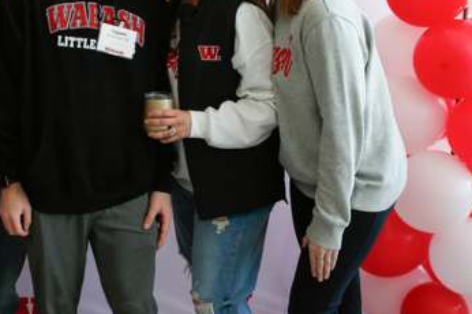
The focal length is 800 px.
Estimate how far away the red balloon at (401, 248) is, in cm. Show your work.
Edges: (398, 214), (367, 273)
Real size ≈ 20.6 cm
Size in pixels = √((398 − 367)² + (273 − 214)²) = 67 px
Distance from the camera = focal length × real size ÷ size in pixels = 800 × 20.6 ÷ 67 = 246.0 cm
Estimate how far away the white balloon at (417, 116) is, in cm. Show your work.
Edges: (389, 77), (413, 154)
Real size ≈ 24.3 cm
Size in pixels = √((413 − 389)² + (154 − 77)²) = 81 px
Distance from the camera = focal length × real size ÷ size in pixels = 800 × 24.3 ÷ 81 = 240.0 cm
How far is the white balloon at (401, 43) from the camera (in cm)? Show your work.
Edges: (394, 16), (394, 77)
Real size ≈ 19.1 cm
Size in pixels = 77 − 16 = 61 px
Distance from the camera = focal length × real size ÷ size in pixels = 800 × 19.1 ÷ 61 = 250.5 cm
